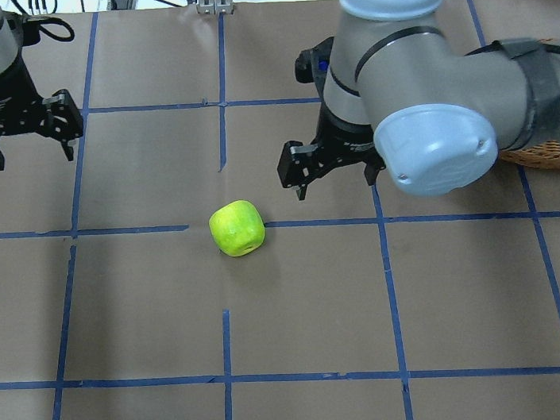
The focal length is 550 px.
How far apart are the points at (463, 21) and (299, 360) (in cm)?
71.2
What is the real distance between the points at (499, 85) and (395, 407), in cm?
50.1
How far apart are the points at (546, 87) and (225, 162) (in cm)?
58.2
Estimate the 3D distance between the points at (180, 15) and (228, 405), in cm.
73.6
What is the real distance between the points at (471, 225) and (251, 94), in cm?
42.6
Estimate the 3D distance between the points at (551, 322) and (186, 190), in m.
0.579
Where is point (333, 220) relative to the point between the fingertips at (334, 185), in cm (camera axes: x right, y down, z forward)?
3.3, 4.1, 16.0
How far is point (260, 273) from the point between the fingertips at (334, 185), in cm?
19.9
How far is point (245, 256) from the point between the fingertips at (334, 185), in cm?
20.4
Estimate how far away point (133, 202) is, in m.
0.908
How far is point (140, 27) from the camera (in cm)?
106.9
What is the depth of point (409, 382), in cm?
77.1
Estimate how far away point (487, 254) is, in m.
0.841
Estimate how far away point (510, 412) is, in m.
0.747
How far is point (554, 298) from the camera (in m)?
0.807
